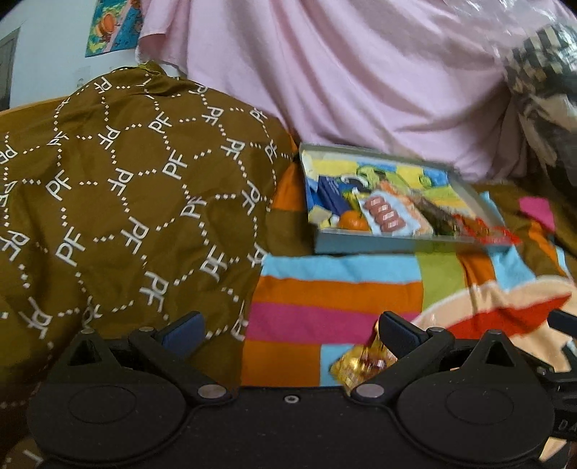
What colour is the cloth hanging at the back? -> The cloth at the back is pale pink.
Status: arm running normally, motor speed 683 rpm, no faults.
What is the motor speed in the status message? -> 683 rpm
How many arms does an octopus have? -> An octopus has eight arms.
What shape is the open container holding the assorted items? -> The container is rectangular.
Would you say the point at (373, 181) or the point at (167, 266) is farther from the camera? -> the point at (373, 181)
What's nearer the camera in this picture, the brown cloth at (137, 202) or the point at (466, 50)? -> the brown cloth at (137, 202)
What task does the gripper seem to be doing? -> Picking up or sorting small items
